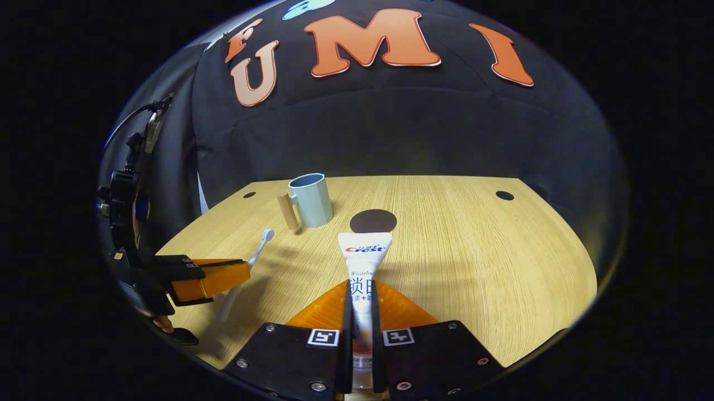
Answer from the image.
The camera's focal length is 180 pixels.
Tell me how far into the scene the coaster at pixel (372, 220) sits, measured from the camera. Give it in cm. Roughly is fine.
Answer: About 34 cm.
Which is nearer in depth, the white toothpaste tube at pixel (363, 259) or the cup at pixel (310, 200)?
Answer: The white toothpaste tube.
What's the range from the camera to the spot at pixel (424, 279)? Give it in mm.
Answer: About 204 mm.
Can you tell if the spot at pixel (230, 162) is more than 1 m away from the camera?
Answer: No.
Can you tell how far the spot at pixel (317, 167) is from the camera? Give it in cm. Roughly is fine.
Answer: About 60 cm.
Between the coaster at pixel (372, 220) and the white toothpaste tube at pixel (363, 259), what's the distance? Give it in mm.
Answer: About 195 mm.
